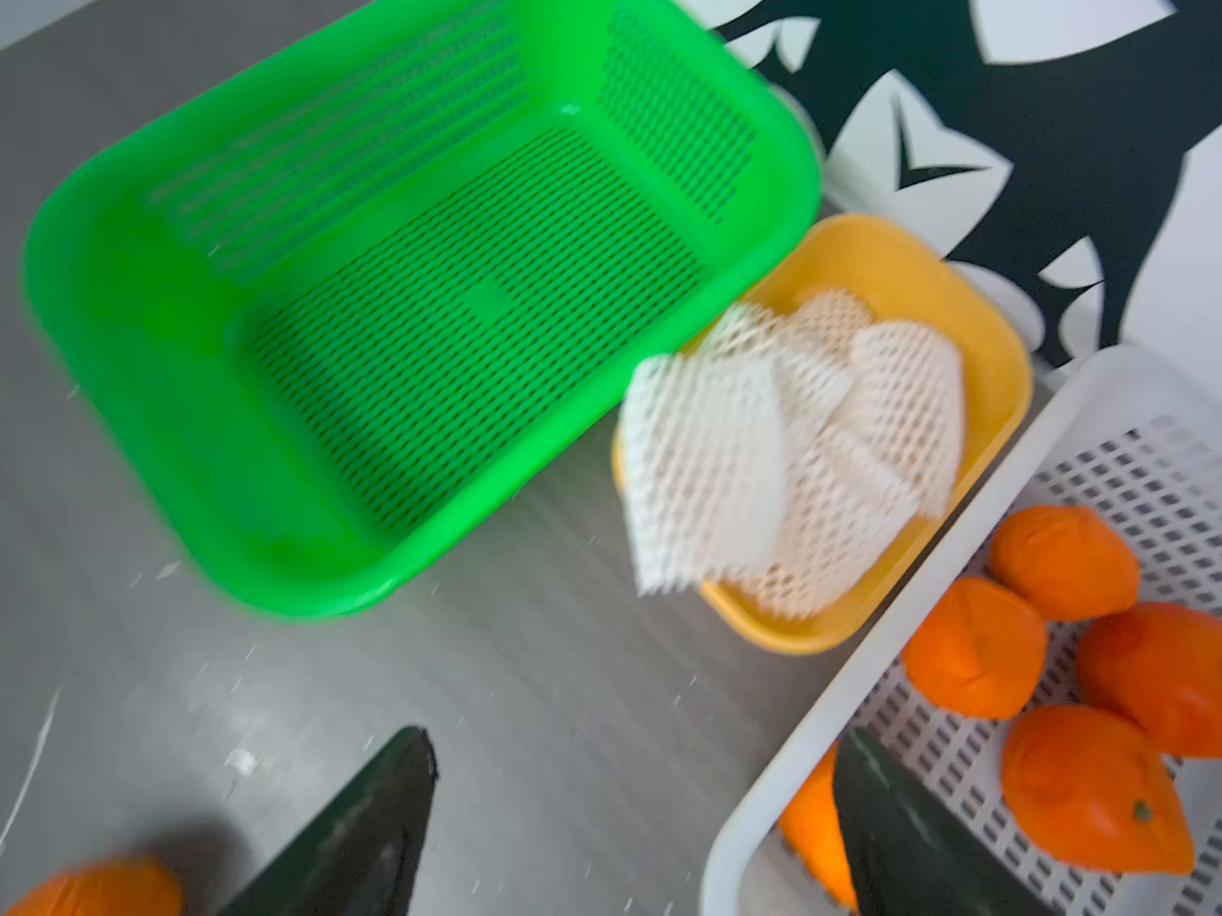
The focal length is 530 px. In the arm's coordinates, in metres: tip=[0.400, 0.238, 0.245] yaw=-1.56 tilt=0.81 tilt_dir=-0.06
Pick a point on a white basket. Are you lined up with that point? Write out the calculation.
White basket: pixel (797, 758)
Where the gripper would land if lowered straight down: (612, 684)
Gap right in the image ≈ 0.072 m
Gap up in the image ≈ -0.020 m
Image right, in the arm's axes = (cos(yaw), sin(yaw)) = (cos(-1.56), sin(-1.56)) = (0.011, -1.000)
Image up, in the arm's axes = (-sin(yaw), cos(yaw)) = (1.000, 0.011)
Move = gap right × image right + gap up × image up = 0.072 × (0.011, -1.000) + (-0.020) × (1.000, 0.011) = (-0.019, -0.072) m
Target = tip + move = (0.400, 0.238) + (-0.019, -0.072) = (0.381, 0.166) m
Distance to move = √((-0.019)² + (-0.072)²) = 0.074 m
Lined up (within 0.02 m)? 0.074 ≥ 0.02, so no
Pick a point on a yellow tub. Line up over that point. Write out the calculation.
Yellow tub: pixel (1000, 359)
Where the gripper would land if lowered straight down: (612, 684)
Gap right in the image ≈ 0.230 m
Gap up in the image ≈ 0.176 m
Image right, in the arm's axes = (cos(yaw), sin(yaw)) = (cos(-1.56), sin(-1.56)) = (0.011, -1.000)
Image up, in the arm's axes = (-sin(yaw), cos(yaw)) = (1.000, 0.011)
Move = gap right × image right + gap up × image up = 0.230 × (0.011, -1.000) + 0.176 × (1.000, 0.011) = (0.179, -0.228) m
Target = tip + move = (0.400, 0.238) + (0.179, -0.228) = (0.579, 0.010) m
Distance to move = √(0.179² + (-0.228)²) = 0.290 m
Already lined up (within 0.02 m)? 0.290 ≥ 0.02, so no
